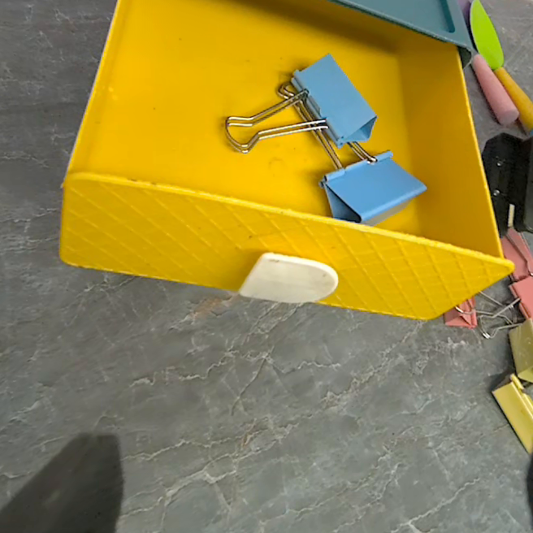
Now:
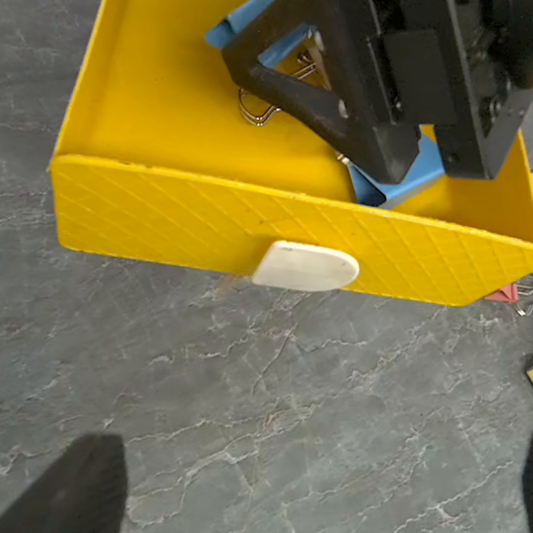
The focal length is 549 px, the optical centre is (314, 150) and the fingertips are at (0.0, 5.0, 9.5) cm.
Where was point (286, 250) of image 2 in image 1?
[272, 261]
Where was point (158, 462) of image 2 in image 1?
[139, 482]
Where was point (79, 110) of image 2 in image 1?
[87, 133]
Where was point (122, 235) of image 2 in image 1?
[121, 249]
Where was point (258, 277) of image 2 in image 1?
[246, 289]
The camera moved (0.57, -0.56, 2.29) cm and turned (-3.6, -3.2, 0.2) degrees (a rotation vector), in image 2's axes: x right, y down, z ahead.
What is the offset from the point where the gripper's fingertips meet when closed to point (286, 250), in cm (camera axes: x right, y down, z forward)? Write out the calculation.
Same point in image 1: (272, 261)
Lens distortion: small
With the camera's turn undone = (272, 261) rotated by (3.6, 3.2, -0.2) degrees = (303, 225)
Disparity in y = 225 - 250 = -25 px
Pixels from centre = 225 - 150 = 75 px
Depth = (focal length × move down - pixels from centre × move ahead) / disparity = (549 × (-0.56) - 75 × 2.29) / (-25) = (-307.44 - 171.75) / (-25) = -479.19 / (-25) = 19.2 cm
Right of the camera ≈ -1.0 cm
Down from the camera ≈ 3.3 cm
From the fingertips = (right, down, depth) - fingertips = (-1.0, 3.3, 19.2) - (0.0, 5.0, 9.5) = (-1.0, -1.7, 9.7) cm
If I closed now, would that point be between the fingertips? no
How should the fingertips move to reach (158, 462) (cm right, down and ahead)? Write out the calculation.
Same point in image 1: (139, 482)
Lens distortion: small
With the camera's turn undone = (139, 482) rotated by (3.6, 3.2, -0.2) degrees = (179, 432)
Disparity in y = 432 - 462 = -30 px
Pixels from centre = 432 - 150 = 282 px
Depth = (focal length × move down - pixels from centre × move ahead) / disparity = (549 × (-0.56) - 282 × 2.29) / (-30) = (-307.44 - 645.78) / (-30) = -953.22 / (-30) = 31.8 cm
Right of the camera ≈ -9.1 cm
Down from the camera ≈ 17.0 cm
From the fingertips = (right, down, depth) - fingertips = (-9.1, 17.0, 31.8) - (0.0, 5.0, 9.5) = (-9.1, 12.0, 22.3) cm
If I closed now, would that point be between the fingertips? no
